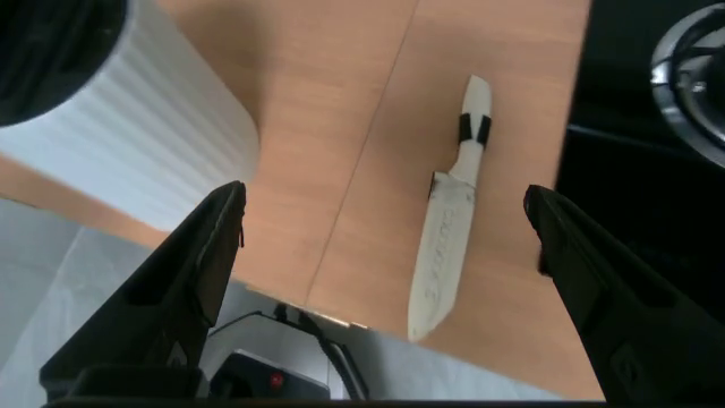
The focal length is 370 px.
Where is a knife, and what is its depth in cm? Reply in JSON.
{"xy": [448, 245], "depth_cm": 34.1}
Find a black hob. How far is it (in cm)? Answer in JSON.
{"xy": [646, 135], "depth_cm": 36.4}
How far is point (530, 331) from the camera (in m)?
0.322
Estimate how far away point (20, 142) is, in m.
0.219
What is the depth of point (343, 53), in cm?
45.0
